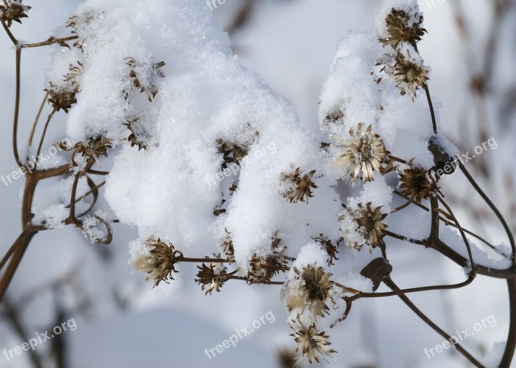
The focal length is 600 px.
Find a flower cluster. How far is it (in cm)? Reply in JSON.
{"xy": [315, 307], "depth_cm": 11.1}
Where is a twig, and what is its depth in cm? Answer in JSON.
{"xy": [37, 119], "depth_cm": 14.5}
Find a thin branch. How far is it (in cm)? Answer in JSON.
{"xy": [16, 110], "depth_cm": 14.5}
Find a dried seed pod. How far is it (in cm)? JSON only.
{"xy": [360, 153], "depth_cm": 11.1}
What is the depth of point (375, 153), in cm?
11.1
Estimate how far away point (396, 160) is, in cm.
11.6
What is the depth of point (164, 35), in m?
0.129
